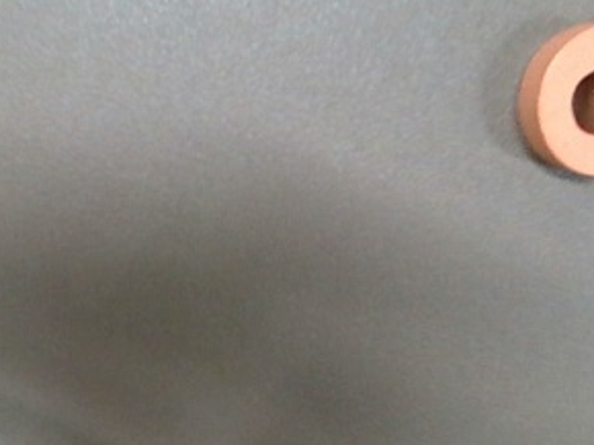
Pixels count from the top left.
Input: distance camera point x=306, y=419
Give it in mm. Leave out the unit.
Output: 147
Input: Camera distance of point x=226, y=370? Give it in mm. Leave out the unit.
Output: 142
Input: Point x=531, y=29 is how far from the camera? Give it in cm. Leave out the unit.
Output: 14
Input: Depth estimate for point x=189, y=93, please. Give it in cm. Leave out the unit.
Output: 13
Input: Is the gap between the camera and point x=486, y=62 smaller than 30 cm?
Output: Yes.
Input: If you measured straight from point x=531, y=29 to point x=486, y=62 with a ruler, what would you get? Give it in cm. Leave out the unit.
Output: 1
